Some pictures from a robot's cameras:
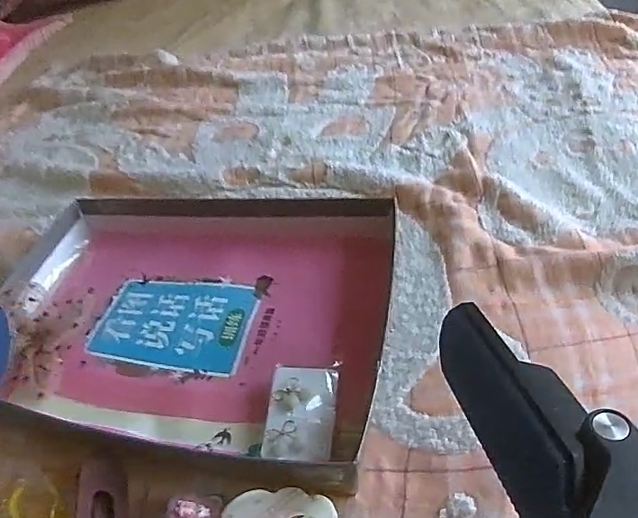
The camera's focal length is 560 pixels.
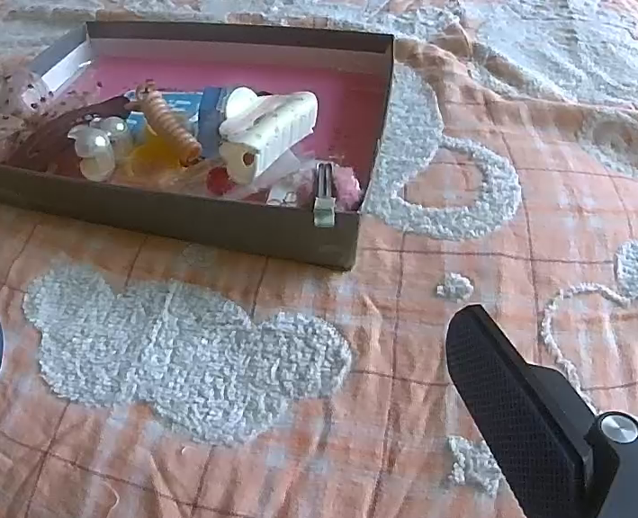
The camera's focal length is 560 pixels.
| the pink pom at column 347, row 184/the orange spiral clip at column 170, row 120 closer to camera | pink pom |
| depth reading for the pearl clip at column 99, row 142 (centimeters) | 33.5 |
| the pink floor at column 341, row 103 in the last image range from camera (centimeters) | 42.1 |
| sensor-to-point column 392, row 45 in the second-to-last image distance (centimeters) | 72.3 |
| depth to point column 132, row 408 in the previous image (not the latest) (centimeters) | 35.4 |
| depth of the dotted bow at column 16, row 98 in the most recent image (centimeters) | 37.0 |
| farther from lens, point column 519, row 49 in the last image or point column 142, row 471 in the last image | point column 519, row 49 in the last image |
